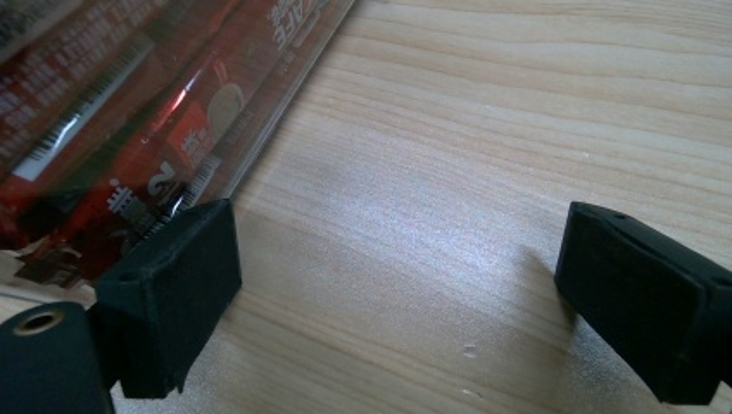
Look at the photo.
Prompt: For the point at (135, 242) and the point at (361, 168), whose distance to the camera is larger? Tell me briefly.
Response: The point at (361, 168), by depth.

Prompt: How long would a straight line from the point at (660, 40) to the point at (361, 168) be? Tell me briefly.
Response: I'd say 5.0 inches.

Prompt: Give me the depth of the point at (513, 316). Tell me briefly.
Response: It's roughly 3.8 inches from the lens.

Prompt: please estimate depth for the point at (684, 342)
Tell me briefly.
Response: Somewhere near 2.4 inches.

Prompt: How far from the point at (513, 316) is the point at (135, 242)? Tell me briefly.
Response: 3.6 inches or so.

Prompt: In this image, which is closer: the point at (503, 392) or the point at (660, 40)? Tell me briefly.
Response: It looks like the point at (503, 392) is nearer.

